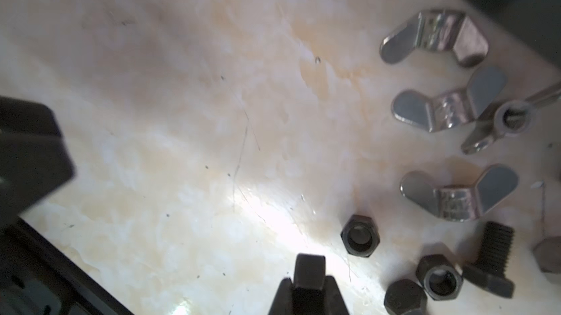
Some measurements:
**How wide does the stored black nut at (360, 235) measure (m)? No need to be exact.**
Something like 0.02 m.

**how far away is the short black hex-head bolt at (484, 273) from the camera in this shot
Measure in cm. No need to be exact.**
Roughly 12 cm from the viewpoint.

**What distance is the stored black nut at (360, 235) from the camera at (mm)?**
Maybe 137 mm.

